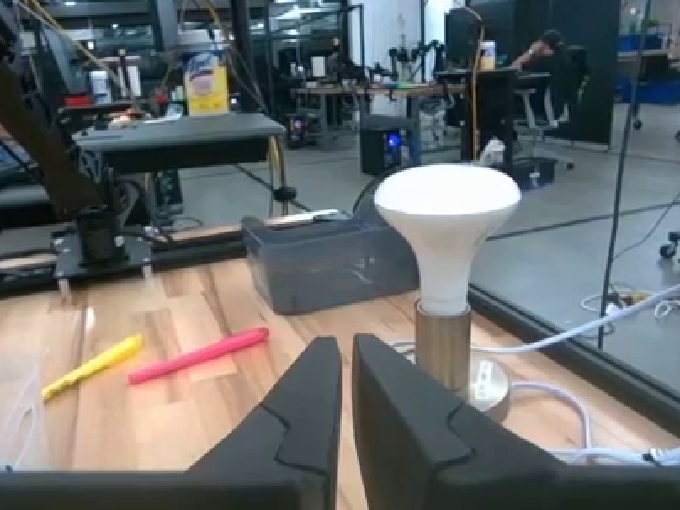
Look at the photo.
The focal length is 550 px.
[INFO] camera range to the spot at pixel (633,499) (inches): 1.5
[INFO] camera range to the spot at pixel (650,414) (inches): 15.6
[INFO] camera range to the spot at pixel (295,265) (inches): 22.1
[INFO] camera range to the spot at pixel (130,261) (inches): 27.6
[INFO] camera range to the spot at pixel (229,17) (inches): 54.7
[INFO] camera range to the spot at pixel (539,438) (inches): 14.9
